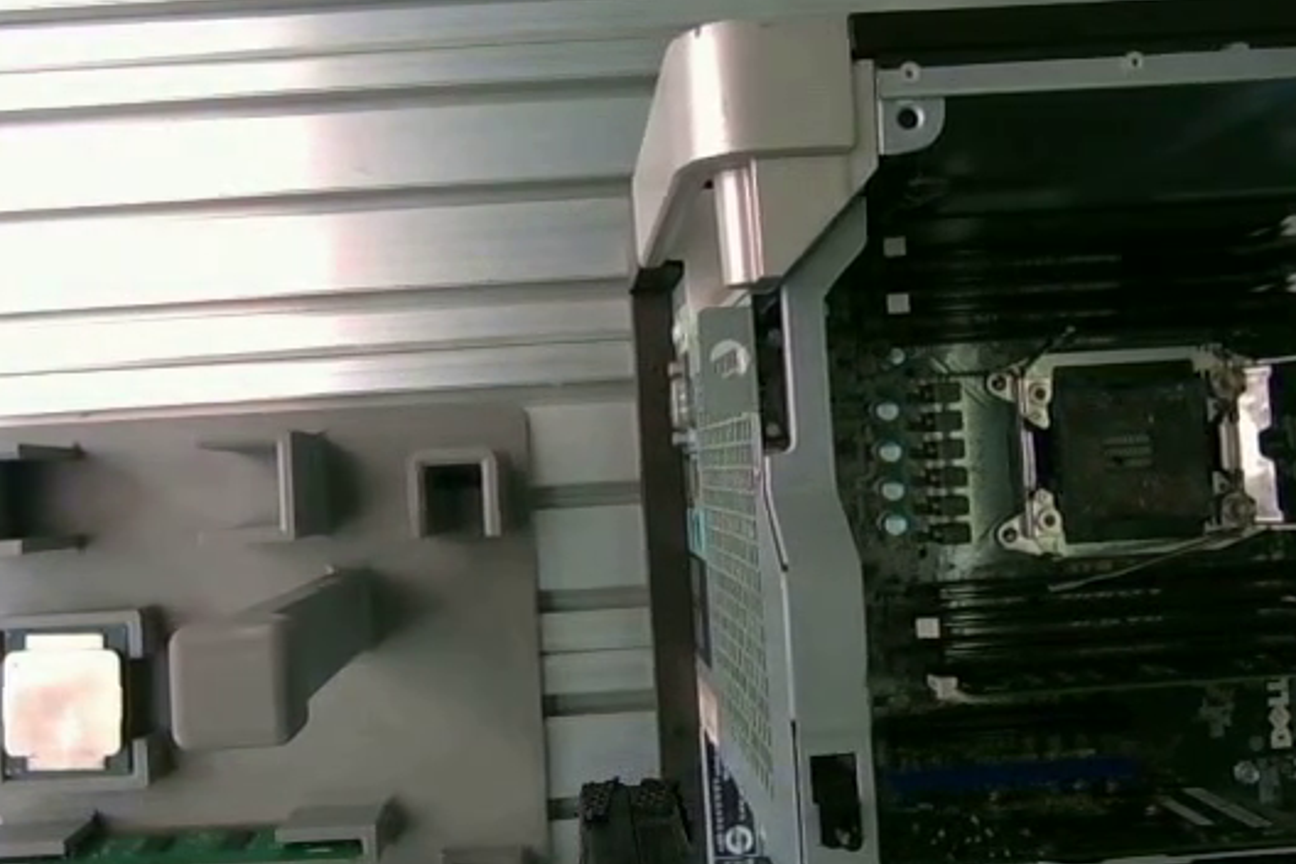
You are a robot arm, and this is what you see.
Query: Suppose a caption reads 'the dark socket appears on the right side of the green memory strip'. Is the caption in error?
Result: no
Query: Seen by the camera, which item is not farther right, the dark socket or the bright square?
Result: the bright square
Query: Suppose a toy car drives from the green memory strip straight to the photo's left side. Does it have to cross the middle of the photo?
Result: no
